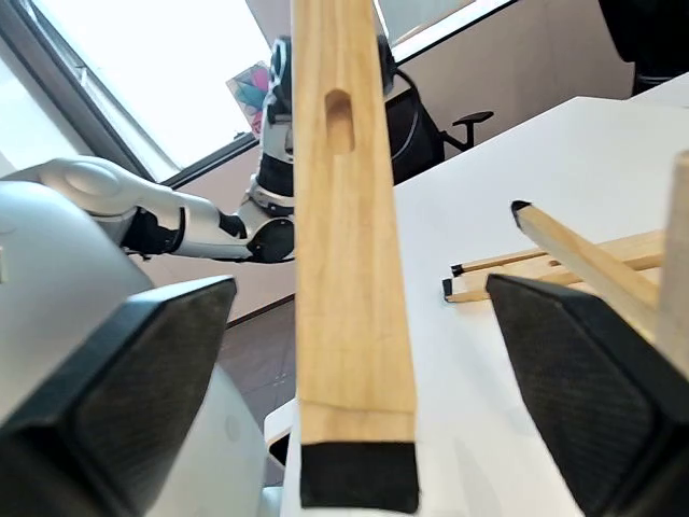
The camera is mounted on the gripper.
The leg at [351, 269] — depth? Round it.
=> Estimated at 9 cm.
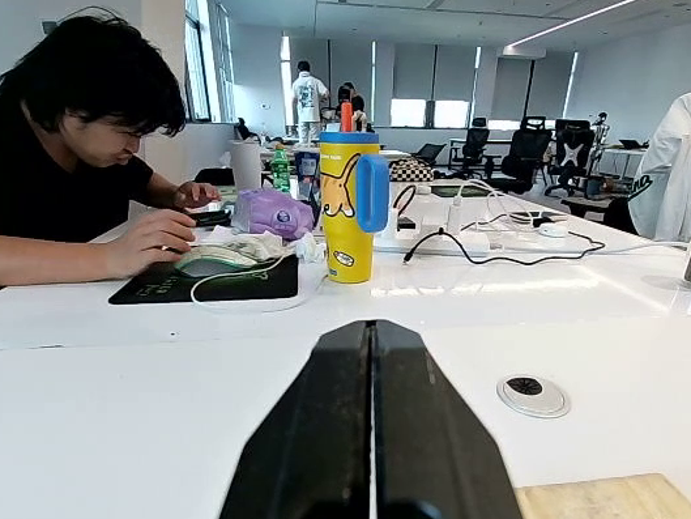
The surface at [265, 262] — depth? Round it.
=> Estimated at 68 cm.
